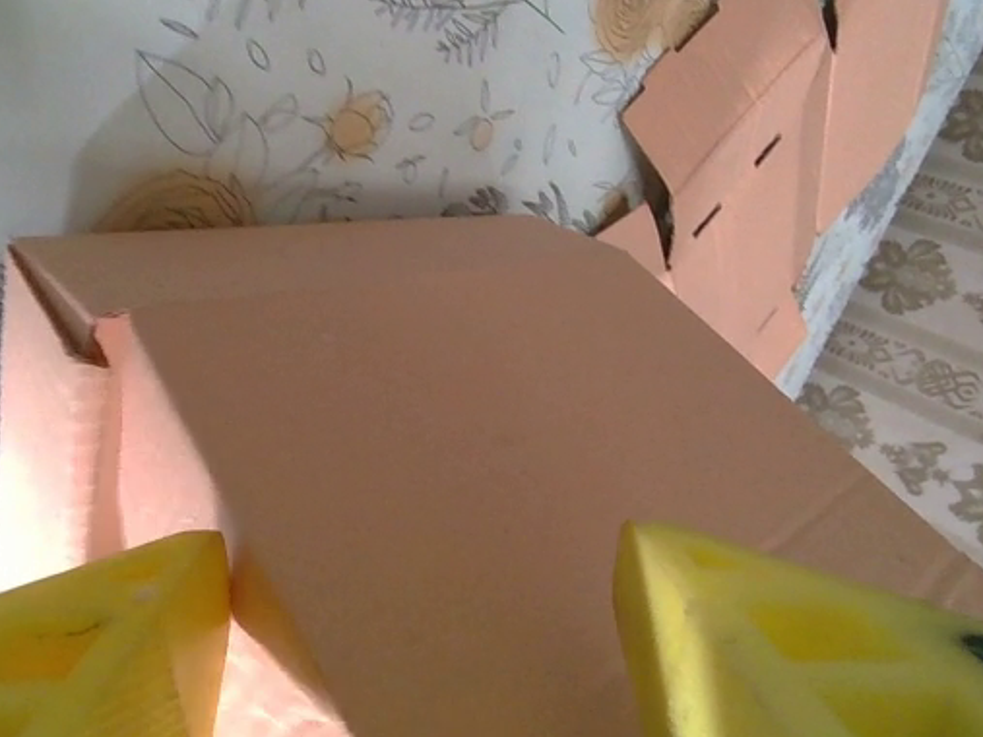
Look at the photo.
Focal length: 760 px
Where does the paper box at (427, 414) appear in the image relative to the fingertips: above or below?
above
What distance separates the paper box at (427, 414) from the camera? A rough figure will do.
125 millimetres
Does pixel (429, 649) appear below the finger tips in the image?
yes
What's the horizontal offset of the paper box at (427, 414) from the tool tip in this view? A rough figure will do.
right: 1 millimetre
